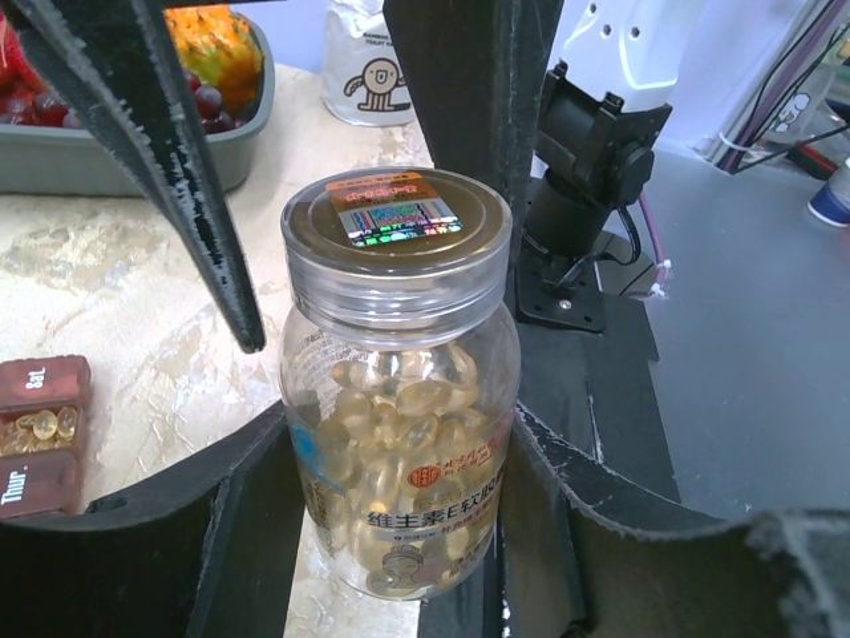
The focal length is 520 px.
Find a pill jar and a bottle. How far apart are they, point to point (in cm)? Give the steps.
Pill jar: at (400, 344), depth: about 8.4 cm
Bottle: at (830, 202), depth: about 59.9 cm
Offset in the image plane: about 49.2 cm
Depth offset = 59.9 - 8.4 = 51.5 cm
Distance = sqrt(offset in the image plane^2 + depth offset^2) = sqrt(49.2^2 + 51.5^2) = 71.2 cm
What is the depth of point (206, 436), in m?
0.281
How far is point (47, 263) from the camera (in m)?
0.333
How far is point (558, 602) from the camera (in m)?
0.077
